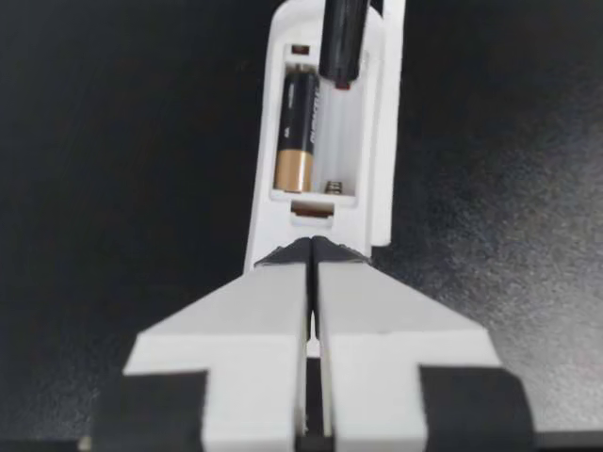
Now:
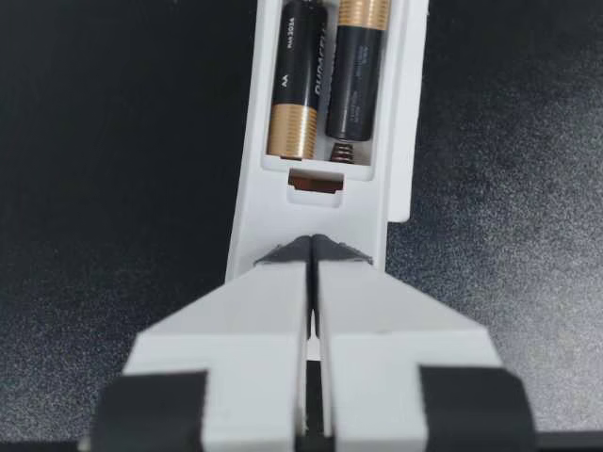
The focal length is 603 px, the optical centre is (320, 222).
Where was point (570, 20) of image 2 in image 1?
[515, 82]
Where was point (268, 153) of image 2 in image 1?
[274, 187]
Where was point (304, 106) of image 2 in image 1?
[303, 151]
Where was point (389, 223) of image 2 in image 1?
[373, 246]
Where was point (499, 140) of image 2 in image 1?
[462, 178]
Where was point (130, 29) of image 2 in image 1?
[165, 96]
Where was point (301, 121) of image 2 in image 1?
[300, 163]
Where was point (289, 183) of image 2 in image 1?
[291, 211]
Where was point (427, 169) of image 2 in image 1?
[403, 202]
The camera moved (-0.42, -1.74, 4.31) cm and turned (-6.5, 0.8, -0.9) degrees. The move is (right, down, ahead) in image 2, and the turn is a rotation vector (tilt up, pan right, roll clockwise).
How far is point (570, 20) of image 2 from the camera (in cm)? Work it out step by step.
Match in image 1: (515, 82)
Lens distortion: small
Corrected for the turn = (515, 82) rotated by (6.5, -0.8, 0.9) degrees = (515, 12)
Disparity in x = 515 − 570 = -55 px
Pixels from centre = 515 − 320 = 195 px
Depth = (focal length × move right − pixels from centre × move ahead) / disparity = (603 × (-0.42) − 195 × 4.31) / (-55) = (-253.26 − 840.45) / (-55) = -1093.71 / (-55) = 19.9 cm
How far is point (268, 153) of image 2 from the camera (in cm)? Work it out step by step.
Match in image 1: (274, 187)
Lens distortion: small
Corrected for the turn = (274, 187) rotated by (6.5, -0.8, 0.9) degrees = (266, 117)
Disparity in y = 117 − 153 = -36 px
Pixels from centre = 117 − 222 = -105 px
Depth = (focal length × move down − pixels from centre × move ahead) / disparity = (603 × (-1.74) − (-105) × 4.31) / (-36) = (-1049.22 − (-452.55)) / (-36) = -596.67 / (-36) = 16.6 cm
